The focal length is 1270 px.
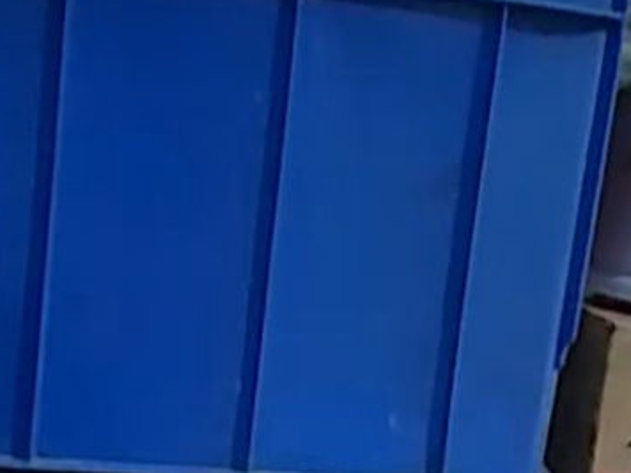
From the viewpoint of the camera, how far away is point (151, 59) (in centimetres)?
80.2

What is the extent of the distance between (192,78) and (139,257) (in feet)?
0.651

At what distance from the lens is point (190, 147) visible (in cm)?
84.3

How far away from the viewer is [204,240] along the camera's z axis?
89.7 centimetres

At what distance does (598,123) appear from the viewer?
809 mm

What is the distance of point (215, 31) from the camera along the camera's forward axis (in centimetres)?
76.8

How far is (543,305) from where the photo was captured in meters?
0.812

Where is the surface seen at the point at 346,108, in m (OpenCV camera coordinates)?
(0.021, -0.083, 0.829)

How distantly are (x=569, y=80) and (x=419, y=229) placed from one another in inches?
5.77

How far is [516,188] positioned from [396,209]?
89 mm

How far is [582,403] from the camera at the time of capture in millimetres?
920

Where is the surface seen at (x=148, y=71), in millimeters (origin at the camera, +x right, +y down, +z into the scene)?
(-102, -102, 811)

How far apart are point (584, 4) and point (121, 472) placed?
0.414 m

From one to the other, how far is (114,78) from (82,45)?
0.028 metres

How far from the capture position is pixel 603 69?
0.819 meters

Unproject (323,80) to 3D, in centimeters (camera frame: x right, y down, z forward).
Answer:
(0.6, -10.0, 82.1)

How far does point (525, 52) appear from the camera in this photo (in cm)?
80.9
